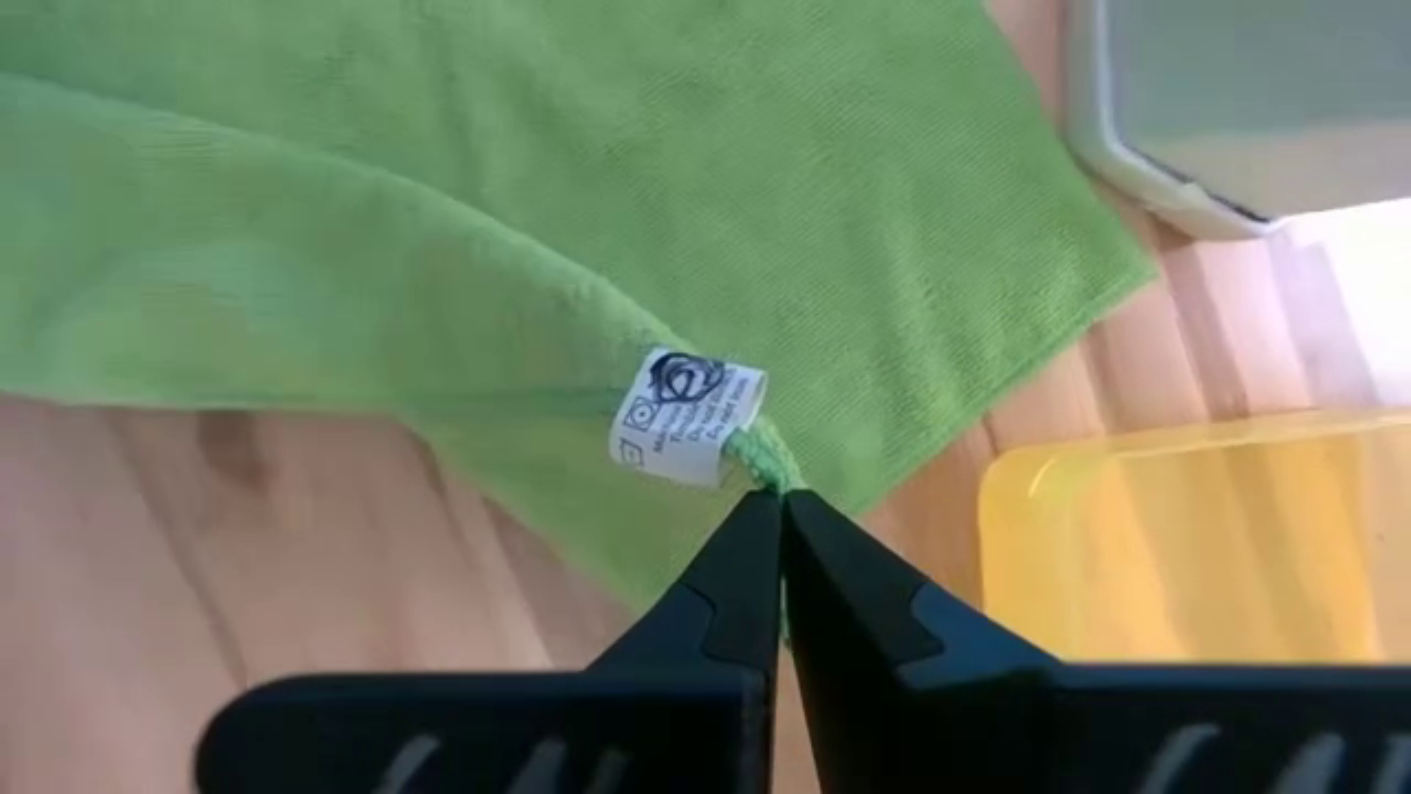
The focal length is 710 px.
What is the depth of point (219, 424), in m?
0.213
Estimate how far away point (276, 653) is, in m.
0.223
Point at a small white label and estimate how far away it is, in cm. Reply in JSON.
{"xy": [688, 413], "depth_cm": 12.6}
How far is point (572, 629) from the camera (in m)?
0.236
